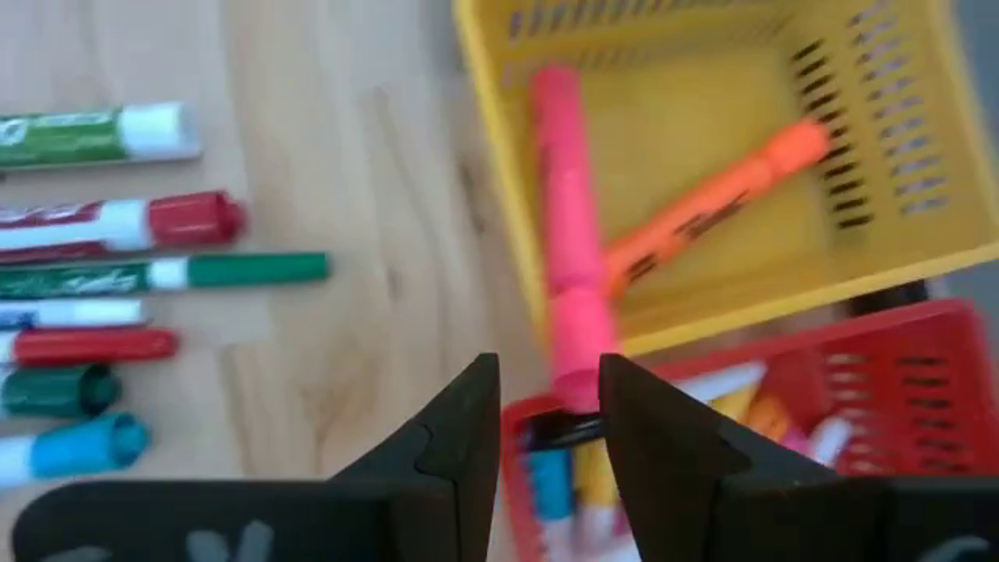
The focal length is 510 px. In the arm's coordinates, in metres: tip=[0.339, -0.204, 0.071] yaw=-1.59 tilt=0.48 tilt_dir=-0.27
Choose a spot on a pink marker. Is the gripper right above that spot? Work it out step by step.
Pink marker: pixel (584, 337)
Going straight down, the gripper lands at: (501, 355)
Gap right in the picture ≈ 0.015 m
Gap up in the picture ≈ 0.007 m
Picture right, in the arm's axes = (cos(yaw), sin(yaw)) = (cos(-1.59), sin(-1.59)) = (-0.019, -1.000)
Picture up, in the arm's axes = (-sin(yaw), cos(yaw)) = (1.000, -0.019)
Move = gap right · picture right + gap up · picture up = 0.015 · (-0.019, -1.000) + 0.007 · (1.000, -0.019) = (0.007, -0.015) m
New position = tip + move = (0.339, -0.204) + (0.007, -0.015) = (0.346, -0.219) m
Distance to move = √(0.007² + (-0.015)²) = 0.017 m
Lined up (within 0.02 m)? 0.017 < 0.02, so yes
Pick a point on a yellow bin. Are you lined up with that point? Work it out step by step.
Yellow bin: pixel (706, 71)
Going straight down, the gripper lands at: (501, 355)
Gap right in the picture ≈ 0.084 m
Gap up in the picture ≈ 0.115 m
Picture right, in the arm's axes = (cos(yaw), sin(yaw)) = (cos(-1.59), sin(-1.59)) = (-0.019, -1.000)
Picture up, in the arm's axes = (-sin(yaw), cos(yaw)) = (1.000, -0.019)
Move = gap right · picture right + gap up · picture up = 0.084 · (-0.019, -1.000) + 0.115 · (1.000, -0.019) = (0.113, -0.086) m
New position = tip + move = (0.339, -0.204) + (0.113, -0.086) = (0.452, -0.290) m
Distance to move = √(0.113² + (-0.086)²) = 0.142 m
Lined up (within 0.02 m)? 0.142 ≥ 0.02, so no
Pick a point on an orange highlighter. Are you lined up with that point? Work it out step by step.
Orange highlighter: pixel (796, 149)
Going straight down, the gripper lands at: (501, 355)
Gap right in the picture ≈ 0.111 m
Gap up in the picture ≈ 0.078 m
Picture right, in the arm's axes = (cos(yaw), sin(yaw)) = (cos(-1.59), sin(-1.59)) = (-0.019, -1.000)
Picture up, in the arm's axes = (-sin(yaw), cos(yaw)) = (1.000, -0.019)
Move = gap right · picture right + gap up · picture up = 0.111 · (-0.019, -1.000) + 0.078 · (1.000, -0.019) = (0.076, -0.112) m
New position = tip + move = (0.339, -0.204) + (0.076, -0.112) = (0.415, -0.316) m
Distance to move = √(0.076² + (-0.112)²) = 0.135 m
Lined up (within 0.02 m)? 0.135 ≥ 0.02, so no
